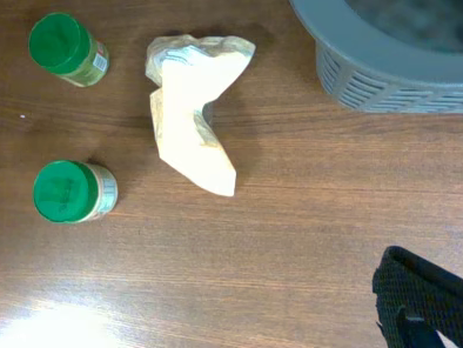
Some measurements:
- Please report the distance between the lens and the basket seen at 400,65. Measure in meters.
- Maybe 0.173 meters.
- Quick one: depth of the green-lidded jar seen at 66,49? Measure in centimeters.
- Somewhere near 42.5 centimeters.
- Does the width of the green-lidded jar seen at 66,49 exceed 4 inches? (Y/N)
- N
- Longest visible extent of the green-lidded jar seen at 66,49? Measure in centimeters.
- Roughly 9.4 centimeters.
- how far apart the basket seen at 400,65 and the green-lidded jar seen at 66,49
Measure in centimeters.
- ~34.7 centimeters
